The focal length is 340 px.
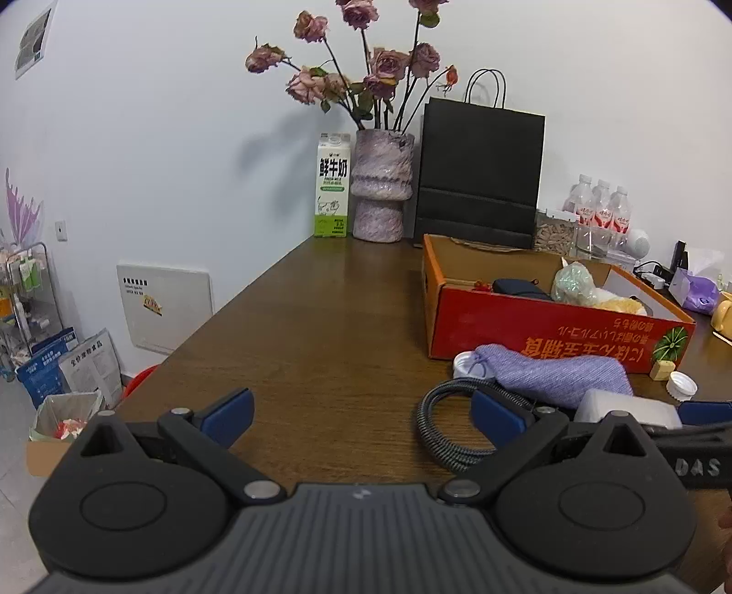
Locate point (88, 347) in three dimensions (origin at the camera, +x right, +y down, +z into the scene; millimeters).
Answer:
(-1084, 162, 1016)

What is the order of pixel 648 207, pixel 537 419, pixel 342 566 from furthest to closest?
pixel 648 207 → pixel 537 419 → pixel 342 566

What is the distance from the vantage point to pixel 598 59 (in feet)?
1.788

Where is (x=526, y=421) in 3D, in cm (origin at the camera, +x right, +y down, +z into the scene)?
(5.2, 3.7, 9.6)

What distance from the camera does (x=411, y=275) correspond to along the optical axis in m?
0.541

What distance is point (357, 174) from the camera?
2.231 ft

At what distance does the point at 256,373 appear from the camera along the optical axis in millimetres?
276

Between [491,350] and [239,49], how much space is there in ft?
3.092

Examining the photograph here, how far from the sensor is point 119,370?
118.8 centimetres

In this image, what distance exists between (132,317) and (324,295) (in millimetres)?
1021

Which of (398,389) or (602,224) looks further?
(602,224)

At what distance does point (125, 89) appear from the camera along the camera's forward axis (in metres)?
0.740

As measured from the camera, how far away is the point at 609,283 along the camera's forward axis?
458mm

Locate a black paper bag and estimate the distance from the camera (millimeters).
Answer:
[481,169], 637 millimeters

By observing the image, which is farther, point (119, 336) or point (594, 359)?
point (119, 336)

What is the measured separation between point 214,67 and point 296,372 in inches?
35.47

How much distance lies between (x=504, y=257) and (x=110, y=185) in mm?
1197

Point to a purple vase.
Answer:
[382,185]

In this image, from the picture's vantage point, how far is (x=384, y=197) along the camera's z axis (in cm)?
67.6
